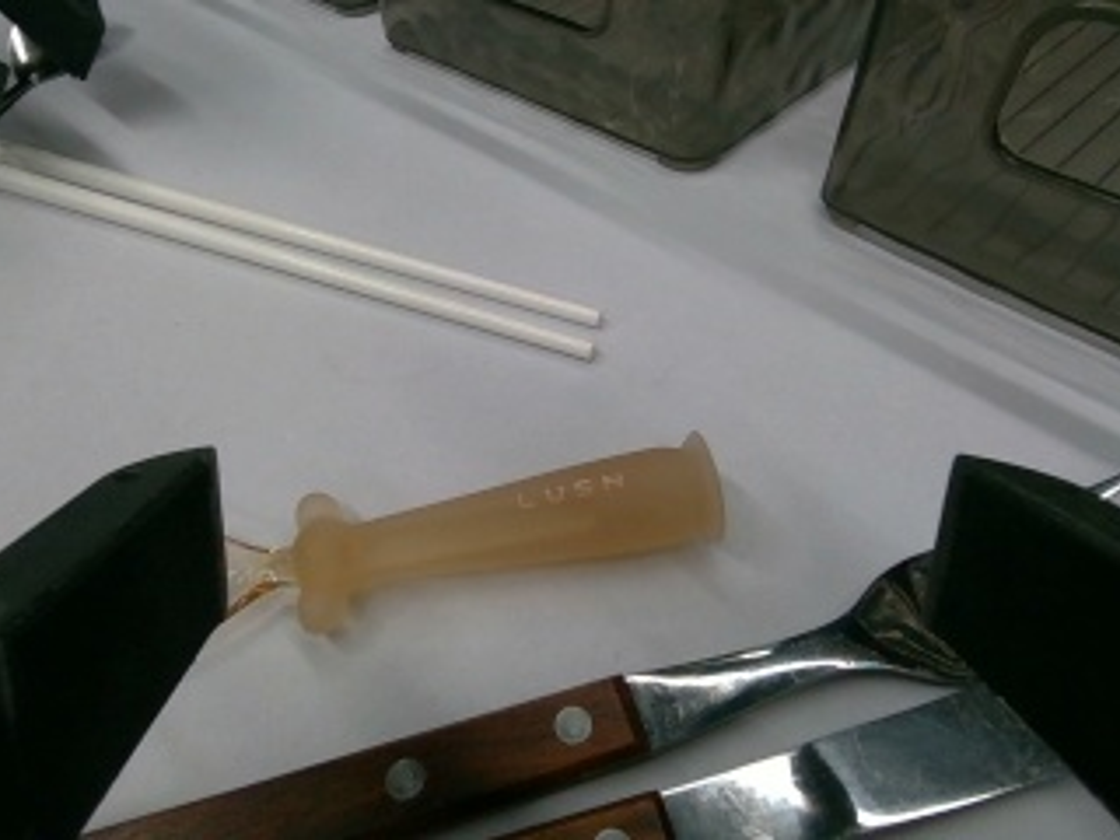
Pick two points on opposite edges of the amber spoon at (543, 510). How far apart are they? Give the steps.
Physical span ~ 8.3 cm
Edges: (280, 575), (715, 468)
Apparent span = sqrt((715 - 280)**2 + (575 - 468)**2) = 448 px
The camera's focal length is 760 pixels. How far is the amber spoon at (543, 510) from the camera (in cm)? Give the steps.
Distance from the camera = focal length * physical span / apparent span = 760 * 8.3 / 448 = 14.1 cm
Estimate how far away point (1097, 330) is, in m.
0.164
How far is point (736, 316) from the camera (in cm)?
18.2
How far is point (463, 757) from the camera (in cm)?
11.6
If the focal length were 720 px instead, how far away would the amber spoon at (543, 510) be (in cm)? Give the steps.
Distance from the camera = focal length * physical span / apparent span = 720 * 8.3 / 448 = 13.3 cm
